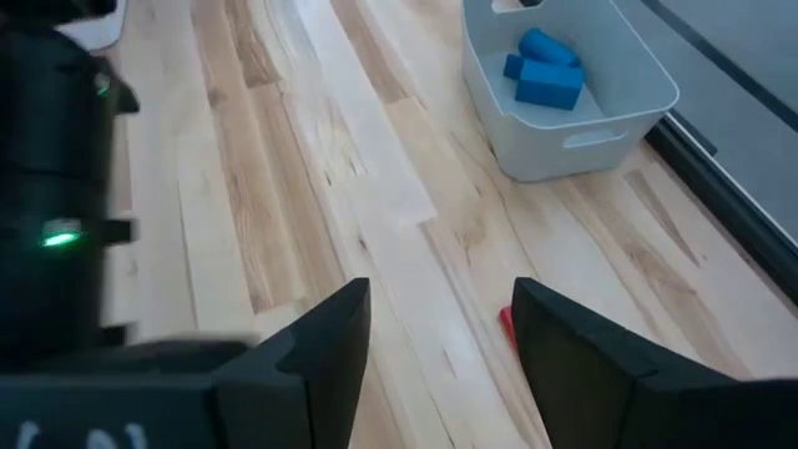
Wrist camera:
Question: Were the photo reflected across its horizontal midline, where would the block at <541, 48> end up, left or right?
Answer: right

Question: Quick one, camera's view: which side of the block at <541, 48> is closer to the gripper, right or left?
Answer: left

